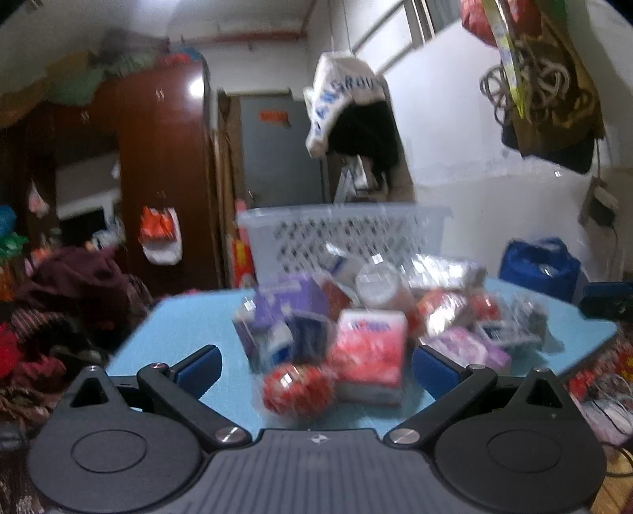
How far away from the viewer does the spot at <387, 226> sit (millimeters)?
343 millimeters
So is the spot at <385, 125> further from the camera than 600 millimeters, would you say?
yep
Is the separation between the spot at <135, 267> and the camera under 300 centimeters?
yep
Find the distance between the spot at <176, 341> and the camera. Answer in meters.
0.297 meters
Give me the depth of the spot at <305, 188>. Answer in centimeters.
272.6 centimeters
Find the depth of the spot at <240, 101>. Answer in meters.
2.363 meters
